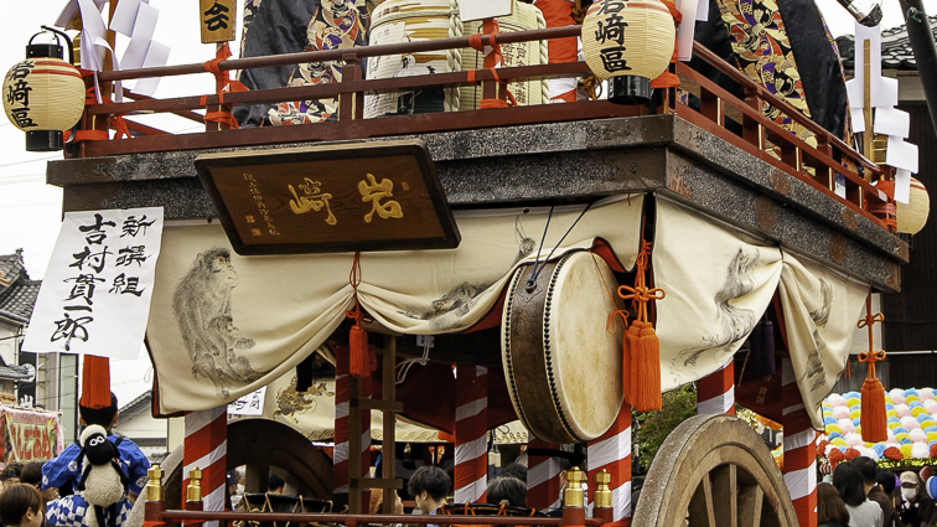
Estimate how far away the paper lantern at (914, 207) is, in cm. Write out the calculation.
Endpoints: (912, 176), (912, 235)
Real span ≈ 27.8 cm
Apparent span = 235 - 176 = 59 px
Focal length ≈ 1580 px
Depth = focal length · real span / apparent span = 1580 · 27.8 / 59 = 744.5 cm
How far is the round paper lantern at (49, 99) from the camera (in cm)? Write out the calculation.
Endpoints: (2, 93), (86, 93)
Real span ≈ 28.6 cm
Apparent span = 86 - 2 = 84 px
Depth = focal length · real span / apparent span = 1580 · 28.6 / 84 = 538.0 cm
